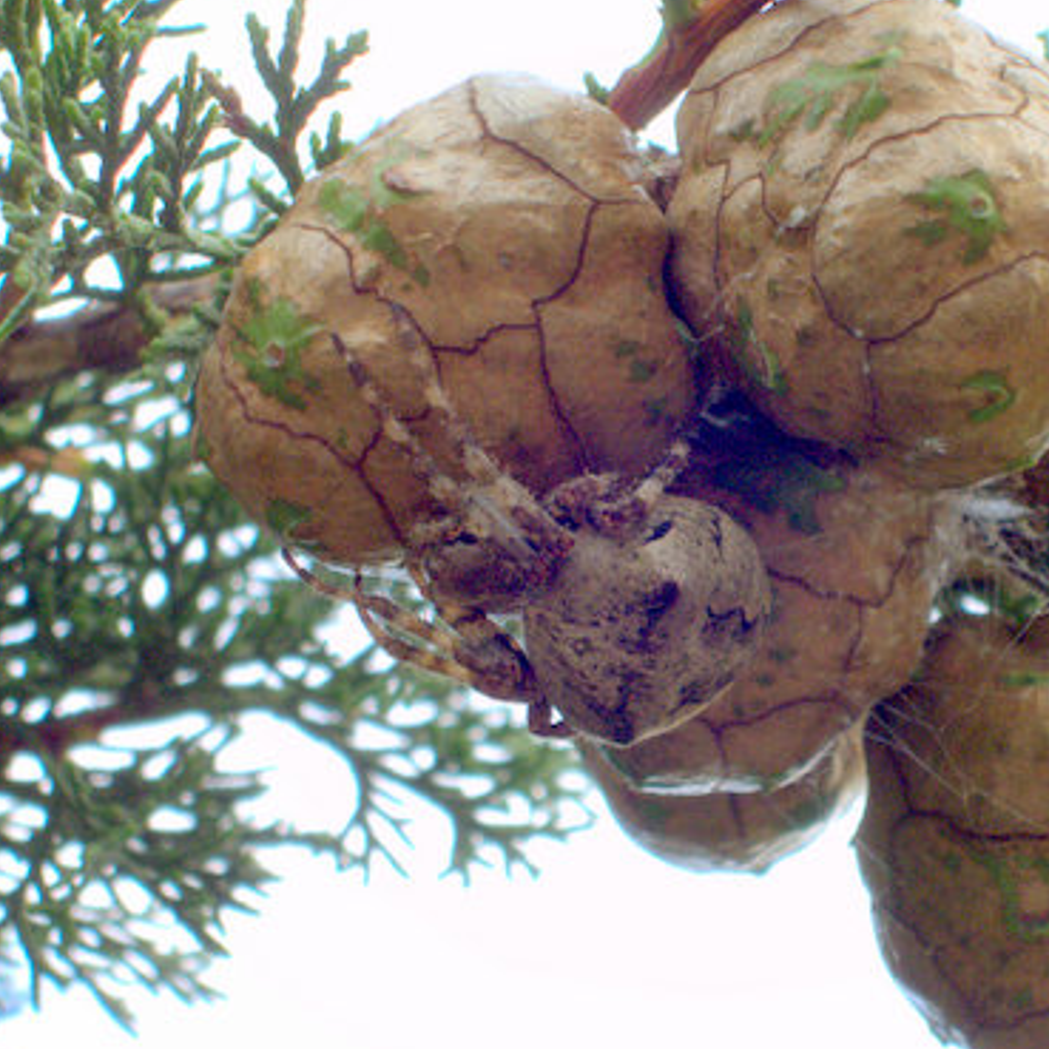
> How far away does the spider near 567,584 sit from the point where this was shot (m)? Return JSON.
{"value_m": 0.140}
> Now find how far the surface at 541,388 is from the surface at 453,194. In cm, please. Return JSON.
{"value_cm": 1.3}
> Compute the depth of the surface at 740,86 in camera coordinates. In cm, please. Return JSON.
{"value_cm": 14.6}
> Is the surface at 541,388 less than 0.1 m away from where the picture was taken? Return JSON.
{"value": false}
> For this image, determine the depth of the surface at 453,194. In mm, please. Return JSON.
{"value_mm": 142}
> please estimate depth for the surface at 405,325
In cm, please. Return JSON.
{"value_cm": 14.0}
